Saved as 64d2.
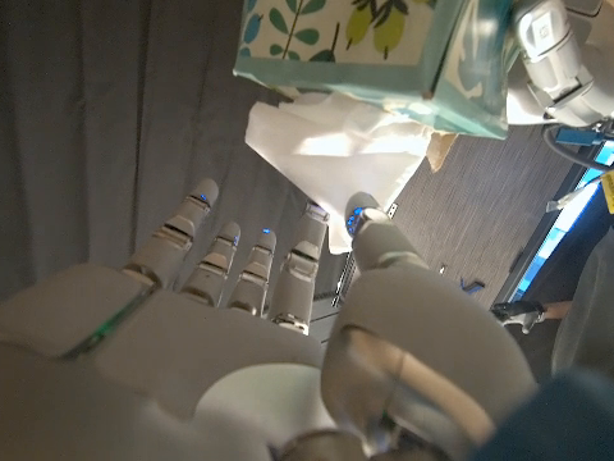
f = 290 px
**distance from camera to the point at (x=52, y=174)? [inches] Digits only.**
18

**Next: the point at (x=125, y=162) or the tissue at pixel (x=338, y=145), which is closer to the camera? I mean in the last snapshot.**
tissue at pixel (x=338, y=145)

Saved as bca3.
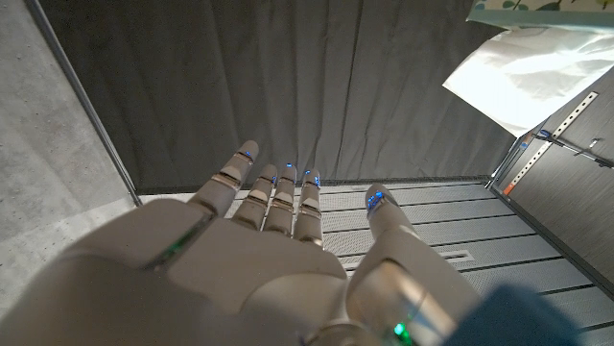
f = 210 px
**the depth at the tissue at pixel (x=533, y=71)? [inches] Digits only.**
6

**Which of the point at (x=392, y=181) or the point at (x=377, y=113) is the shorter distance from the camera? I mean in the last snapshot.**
point at (x=377, y=113)

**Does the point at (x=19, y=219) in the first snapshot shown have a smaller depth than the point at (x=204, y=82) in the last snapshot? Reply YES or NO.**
YES

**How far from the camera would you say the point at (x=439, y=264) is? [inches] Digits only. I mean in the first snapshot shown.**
78

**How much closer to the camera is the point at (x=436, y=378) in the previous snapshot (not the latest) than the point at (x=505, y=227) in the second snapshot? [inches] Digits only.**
69

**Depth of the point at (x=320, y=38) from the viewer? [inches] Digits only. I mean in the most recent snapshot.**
23

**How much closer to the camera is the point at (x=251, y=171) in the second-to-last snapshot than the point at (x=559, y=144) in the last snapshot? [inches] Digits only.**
34

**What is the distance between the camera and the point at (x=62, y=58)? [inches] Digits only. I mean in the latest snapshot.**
21

